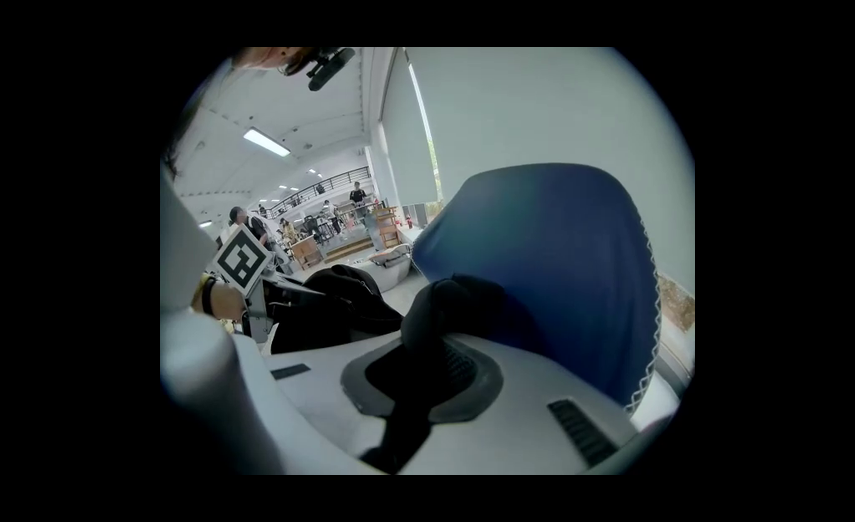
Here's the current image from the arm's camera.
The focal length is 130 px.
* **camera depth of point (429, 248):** 0.313 meters
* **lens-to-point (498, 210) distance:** 0.175 meters
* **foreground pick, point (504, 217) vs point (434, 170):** point (504, 217)
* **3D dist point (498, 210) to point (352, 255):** 3.308 meters
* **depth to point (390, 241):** 2.533 meters
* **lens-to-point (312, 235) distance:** 2.848 meters
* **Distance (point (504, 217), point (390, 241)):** 2.557 meters
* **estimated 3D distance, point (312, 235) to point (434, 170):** 3.936 meters
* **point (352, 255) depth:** 2.846 meters
